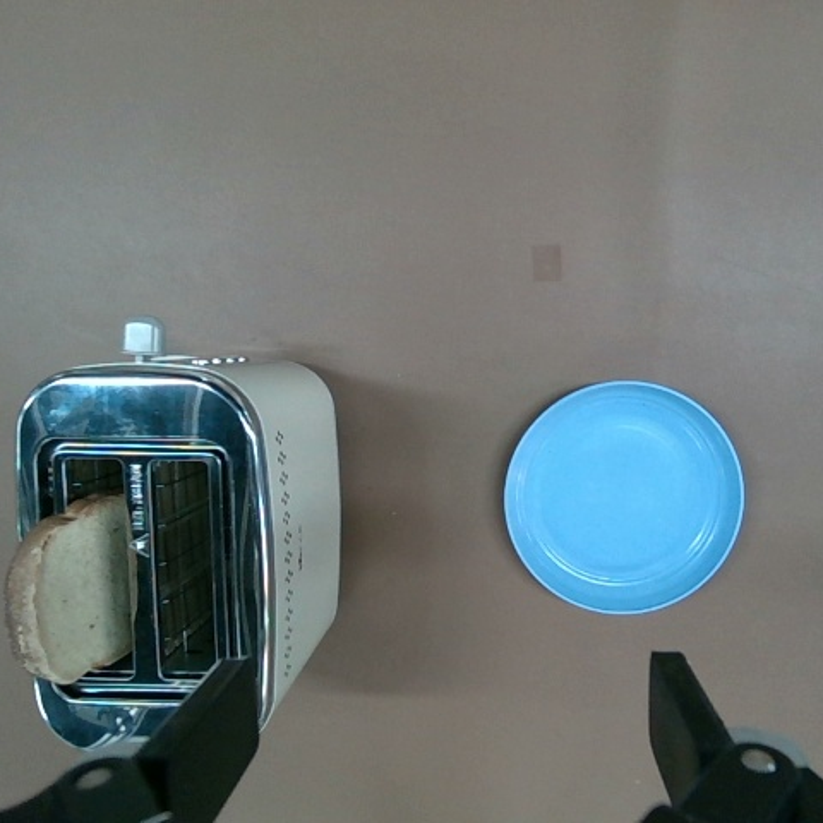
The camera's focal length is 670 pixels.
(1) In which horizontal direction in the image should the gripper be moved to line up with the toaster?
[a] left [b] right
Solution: a
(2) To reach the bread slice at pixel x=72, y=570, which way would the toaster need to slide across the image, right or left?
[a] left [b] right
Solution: a
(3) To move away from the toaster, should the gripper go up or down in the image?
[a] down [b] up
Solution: a
